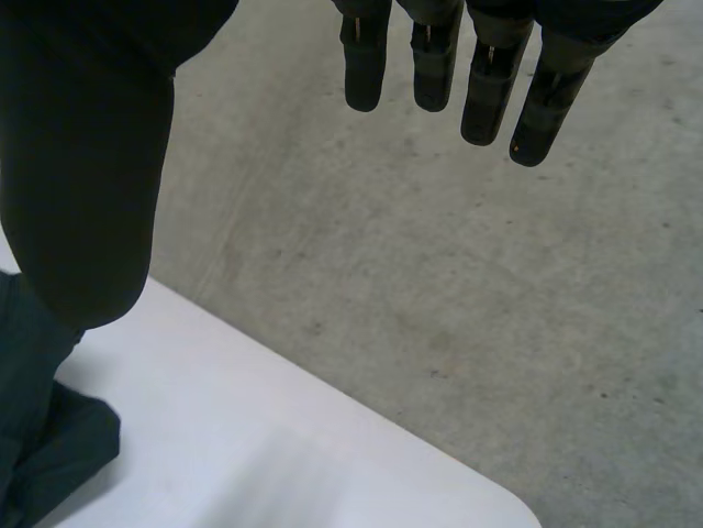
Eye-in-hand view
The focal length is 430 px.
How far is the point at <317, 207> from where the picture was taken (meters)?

approximately 0.699 meters

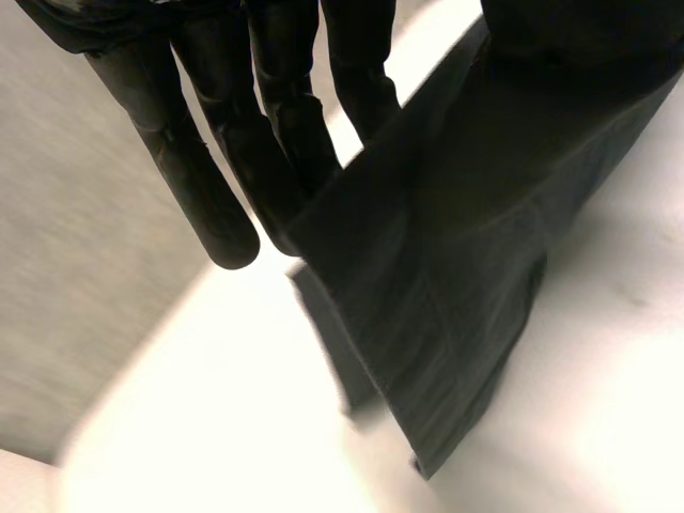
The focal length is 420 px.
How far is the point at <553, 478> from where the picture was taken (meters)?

approximately 0.249 meters

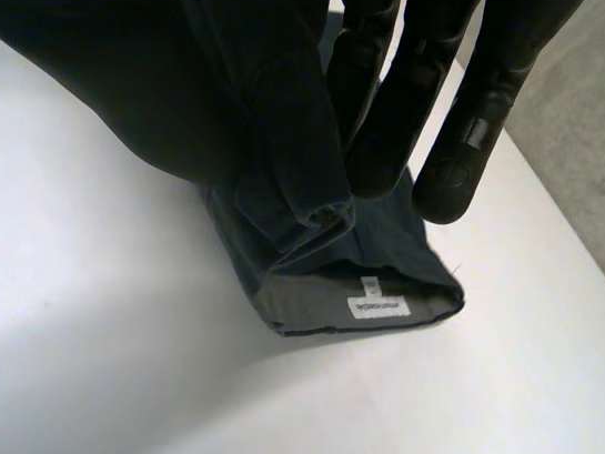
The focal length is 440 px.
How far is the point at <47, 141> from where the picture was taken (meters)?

approximately 0.284 meters

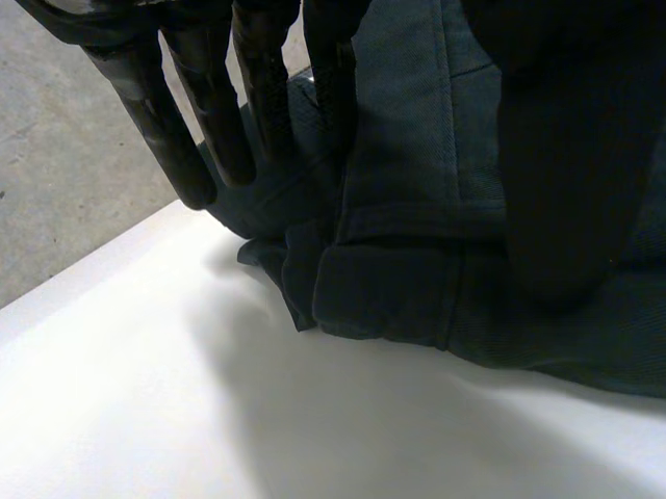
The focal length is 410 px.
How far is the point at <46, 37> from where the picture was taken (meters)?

approximately 0.428 meters

